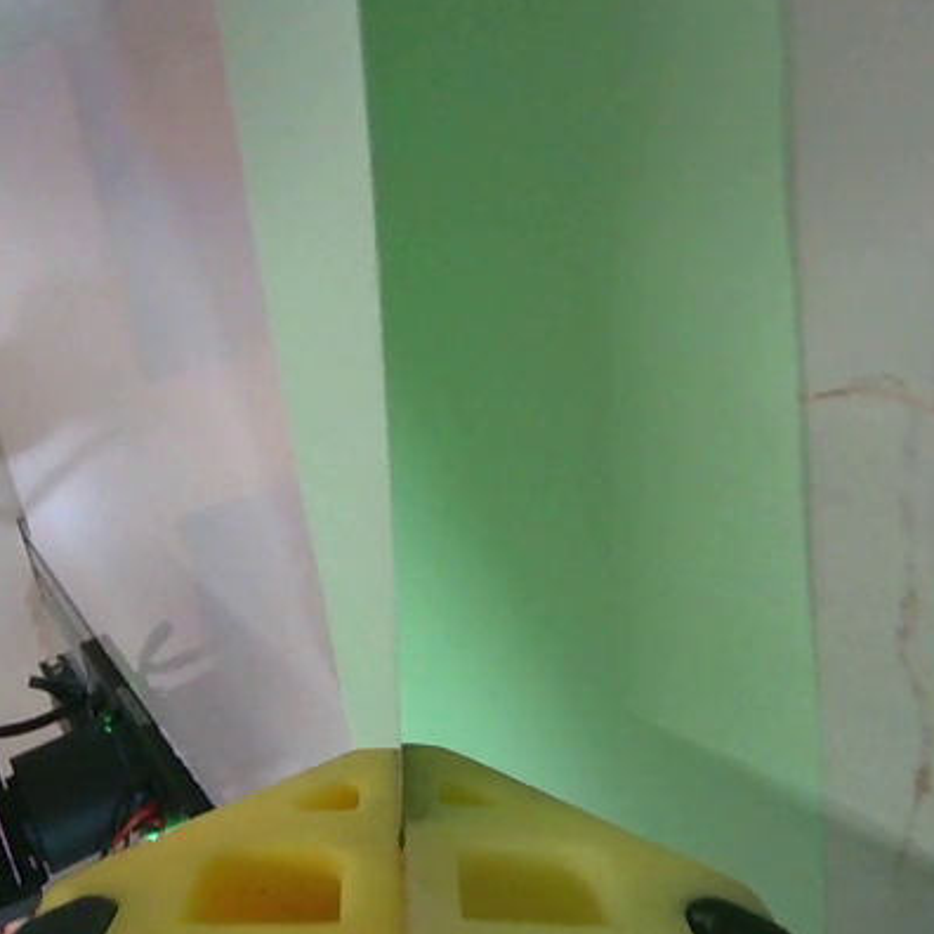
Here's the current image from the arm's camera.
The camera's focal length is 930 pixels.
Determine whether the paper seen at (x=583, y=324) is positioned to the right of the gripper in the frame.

Yes.

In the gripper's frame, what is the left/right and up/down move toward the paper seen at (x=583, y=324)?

Right: 19 mm / up: 42 mm.

